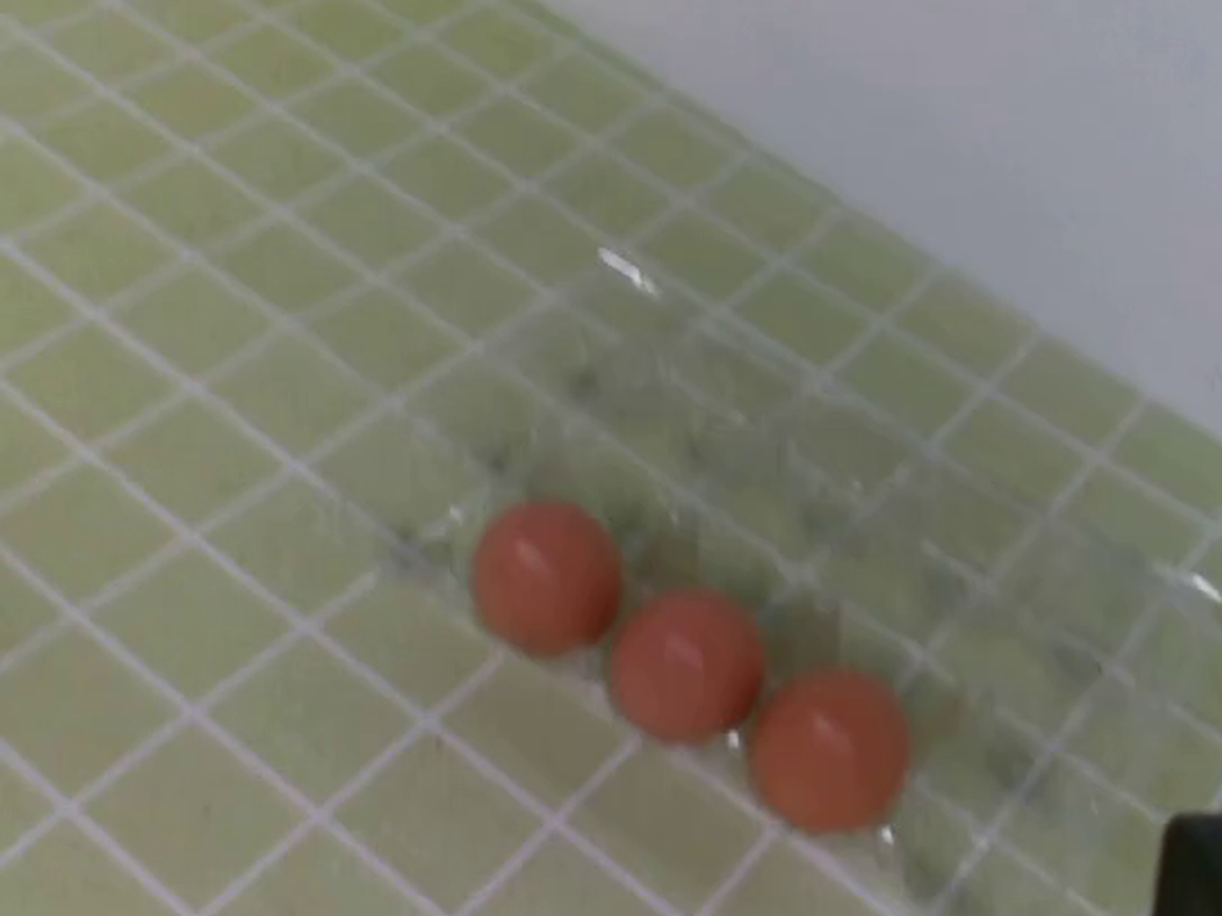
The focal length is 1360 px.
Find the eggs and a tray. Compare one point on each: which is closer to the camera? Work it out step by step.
Eggs: at (685, 662), depth ≈ 36.0 cm
Tray: at (901, 494), depth ≈ 47.6 cm
Comparison: 36.0 < 47.6
Closer: eggs
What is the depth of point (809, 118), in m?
0.555
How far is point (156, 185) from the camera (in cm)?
49.8
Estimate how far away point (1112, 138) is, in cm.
47.8
